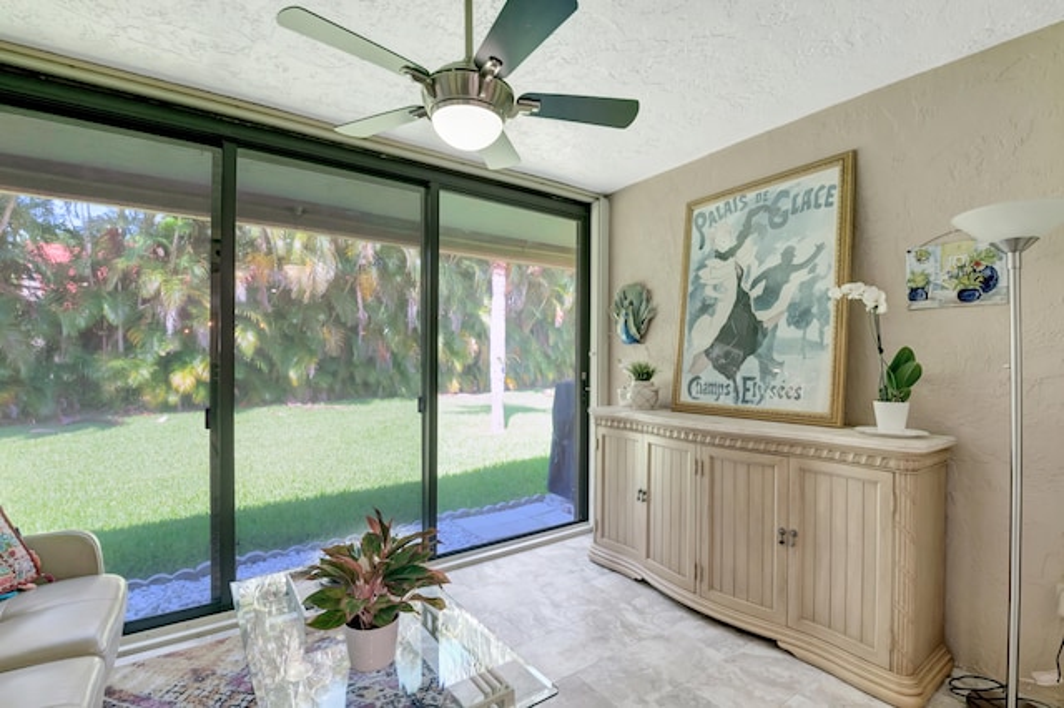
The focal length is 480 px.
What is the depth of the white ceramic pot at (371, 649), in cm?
146.5
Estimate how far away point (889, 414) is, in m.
1.960
